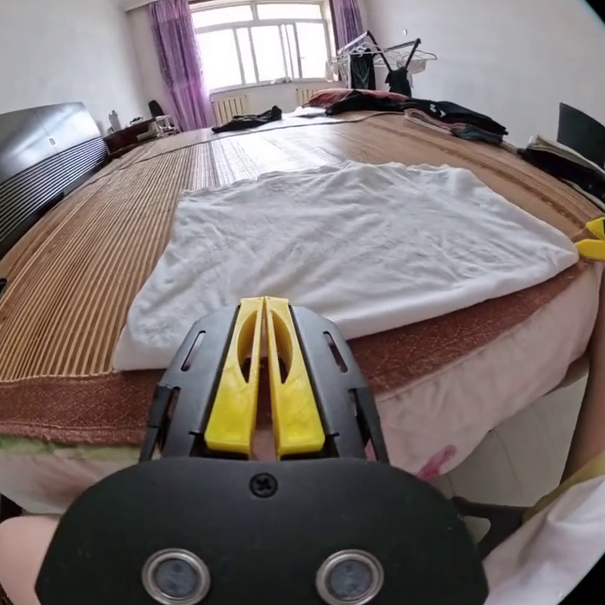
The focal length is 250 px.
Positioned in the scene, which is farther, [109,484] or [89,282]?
[89,282]

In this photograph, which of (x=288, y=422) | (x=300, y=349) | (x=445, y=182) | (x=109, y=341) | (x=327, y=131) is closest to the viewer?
(x=288, y=422)

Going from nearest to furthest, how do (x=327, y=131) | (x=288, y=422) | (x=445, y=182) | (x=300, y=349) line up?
1. (x=288, y=422)
2. (x=300, y=349)
3. (x=445, y=182)
4. (x=327, y=131)

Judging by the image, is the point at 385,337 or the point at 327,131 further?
the point at 327,131

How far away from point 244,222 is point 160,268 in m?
0.143

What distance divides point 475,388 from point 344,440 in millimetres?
209

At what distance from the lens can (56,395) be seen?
151 mm

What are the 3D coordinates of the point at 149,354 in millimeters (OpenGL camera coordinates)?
(-137, -48, -192)

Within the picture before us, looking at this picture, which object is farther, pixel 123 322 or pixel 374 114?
pixel 374 114

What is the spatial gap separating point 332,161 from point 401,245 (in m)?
0.404

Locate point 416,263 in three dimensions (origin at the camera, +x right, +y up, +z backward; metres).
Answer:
(0.134, 0.044, -0.274)

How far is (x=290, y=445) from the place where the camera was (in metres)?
0.063

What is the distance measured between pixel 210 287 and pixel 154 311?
2.59 inches

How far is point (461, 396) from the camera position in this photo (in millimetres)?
197

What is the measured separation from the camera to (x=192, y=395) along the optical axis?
7.1cm

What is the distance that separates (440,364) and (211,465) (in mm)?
204

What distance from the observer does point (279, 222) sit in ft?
1.130

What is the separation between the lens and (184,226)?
36.0cm

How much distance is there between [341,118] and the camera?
44.96 inches

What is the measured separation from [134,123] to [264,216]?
2641 mm

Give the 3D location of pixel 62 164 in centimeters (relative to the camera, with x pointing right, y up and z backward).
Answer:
(-149.2, 90.5, -93.1)

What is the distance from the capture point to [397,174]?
48.1 cm

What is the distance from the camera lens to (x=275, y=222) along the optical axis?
0.345 m
